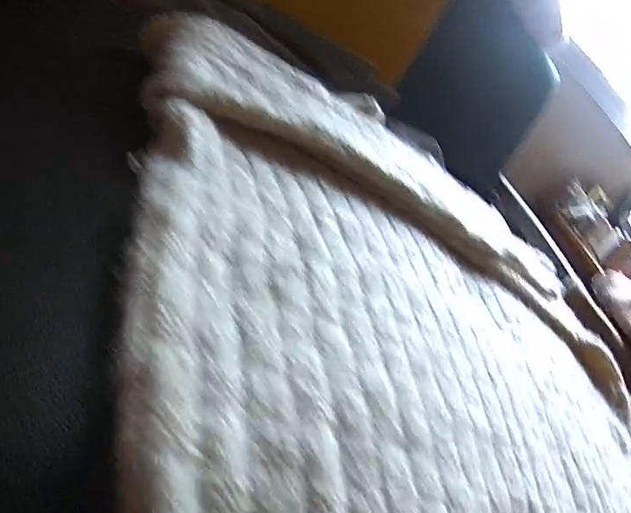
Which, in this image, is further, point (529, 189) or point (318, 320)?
point (529, 189)

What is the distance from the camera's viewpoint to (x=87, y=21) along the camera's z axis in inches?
16.06

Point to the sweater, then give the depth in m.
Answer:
[365,372], 0.181 m

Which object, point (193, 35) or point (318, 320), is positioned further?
point (193, 35)

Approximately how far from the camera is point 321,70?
984 mm

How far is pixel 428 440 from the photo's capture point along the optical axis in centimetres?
17.5

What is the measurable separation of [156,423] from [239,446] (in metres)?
0.02

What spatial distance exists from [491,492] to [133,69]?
1.144 ft

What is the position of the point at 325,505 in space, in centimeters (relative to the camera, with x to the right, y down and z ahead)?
(0.4, 6.1, 12.3)

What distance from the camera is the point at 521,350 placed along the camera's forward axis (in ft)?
1.01

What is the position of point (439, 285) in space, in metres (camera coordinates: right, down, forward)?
(0.067, 0.013, 0.287)

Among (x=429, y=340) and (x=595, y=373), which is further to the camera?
(x=595, y=373)

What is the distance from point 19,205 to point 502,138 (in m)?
1.24

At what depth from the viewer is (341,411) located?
0.16 metres

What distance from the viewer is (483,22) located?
1134 mm

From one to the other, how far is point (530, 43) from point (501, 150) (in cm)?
29.5

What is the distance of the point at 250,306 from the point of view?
0.564ft

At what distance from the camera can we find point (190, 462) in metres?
0.11
